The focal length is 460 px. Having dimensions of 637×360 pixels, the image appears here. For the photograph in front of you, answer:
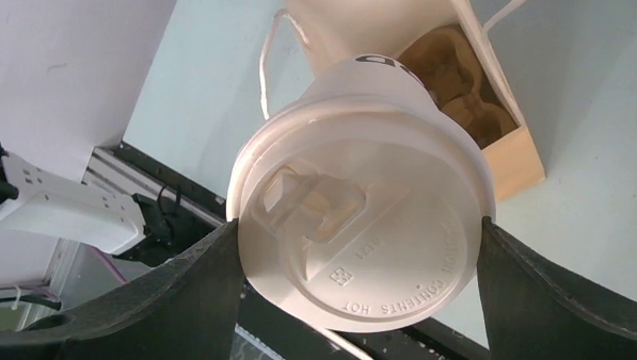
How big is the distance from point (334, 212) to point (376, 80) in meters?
0.047

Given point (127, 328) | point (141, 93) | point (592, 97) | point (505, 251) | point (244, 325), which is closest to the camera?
point (127, 328)

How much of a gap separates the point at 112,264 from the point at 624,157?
0.815m

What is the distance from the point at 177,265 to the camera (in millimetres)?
107

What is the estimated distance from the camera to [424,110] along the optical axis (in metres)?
0.134

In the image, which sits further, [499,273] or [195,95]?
[195,95]

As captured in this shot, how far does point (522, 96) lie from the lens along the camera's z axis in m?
0.528

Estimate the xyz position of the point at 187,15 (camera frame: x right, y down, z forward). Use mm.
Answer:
(-230, -293, 842)

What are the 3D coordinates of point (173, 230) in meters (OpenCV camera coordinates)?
(-0.209, 0.074, 0.697)

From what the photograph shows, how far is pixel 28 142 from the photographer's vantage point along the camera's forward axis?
0.824m

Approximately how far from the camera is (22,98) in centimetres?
79.1

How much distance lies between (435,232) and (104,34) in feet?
2.827

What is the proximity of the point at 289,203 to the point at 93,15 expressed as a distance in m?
0.827

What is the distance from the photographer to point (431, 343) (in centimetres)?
54.8

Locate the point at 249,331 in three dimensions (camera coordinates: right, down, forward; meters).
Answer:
(-0.098, 0.219, 0.677)

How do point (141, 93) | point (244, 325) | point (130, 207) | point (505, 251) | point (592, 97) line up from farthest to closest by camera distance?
point (141, 93) > point (244, 325) > point (130, 207) > point (592, 97) > point (505, 251)

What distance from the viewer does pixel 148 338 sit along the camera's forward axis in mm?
82

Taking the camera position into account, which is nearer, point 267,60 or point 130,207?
point 130,207

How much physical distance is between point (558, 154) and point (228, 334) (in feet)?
1.580

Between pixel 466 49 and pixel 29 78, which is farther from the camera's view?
pixel 29 78

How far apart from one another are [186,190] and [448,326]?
47.7cm

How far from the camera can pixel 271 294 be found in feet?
0.507

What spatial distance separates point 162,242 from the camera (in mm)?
662
